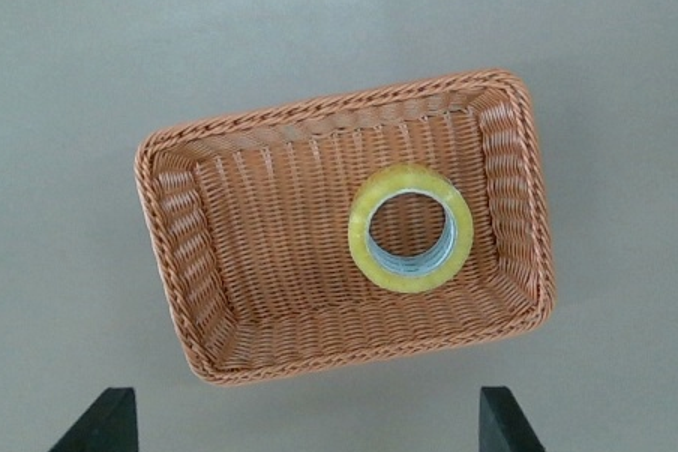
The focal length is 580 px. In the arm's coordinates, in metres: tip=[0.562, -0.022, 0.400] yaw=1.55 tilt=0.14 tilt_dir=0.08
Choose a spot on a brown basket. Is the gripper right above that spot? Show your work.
Brown basket: at (246, 195)
Where the gripper would land: (330, 154)
Offset right in the image: about -0.080 m
Offset up in the image: about -0.039 m
Image right, in the arm's axes = (cos(yaw), sin(yaw)) = (cos(1.55), sin(1.55)) = (0.021, 1.000)
Image up, in the arm's axes = (-sin(yaw), cos(yaw)) = (-1.000, 0.021)
Move = offset right * image right + offset up * image up = -0.080 * (0.021, 1.000) + (-0.039) * (-1.000, 0.021) = (0.037, -0.081) m
Goal = tip + move = (0.562, -0.022) + (0.037, -0.081) = (0.599, -0.103) m
Distance to move = sqrt(0.037^2 + (-0.081)^2) = 0.089 m
Lined up (within 0.02 m)? 0.089 >= 0.02, so no
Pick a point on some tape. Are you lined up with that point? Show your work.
Tape: at (420, 272)
Where the gripper would land: (330, 154)
Offset right in the image: about 0.079 m
Offset up in the image: about -0.099 m
Image right, in the arm's axes = (cos(yaw), sin(yaw)) = (cos(1.55), sin(1.55)) = (0.021, 1.000)
Image up, in the arm's axes = (-sin(yaw), cos(yaw)) = (-1.000, 0.021)
Move = offset right * image right + offset up * image up = 0.079 * (0.021, 1.000) + (-0.099) * (-1.000, 0.021) = (0.101, 0.077) m
Goal = tip + move = (0.562, -0.022) + (0.101, 0.077) = (0.663, 0.055) m
Distance to move = sqrt(0.101^2 + 0.077^2) = 0.127 m
Lined up (within 0.02 m)? 0.127 >= 0.02, so no
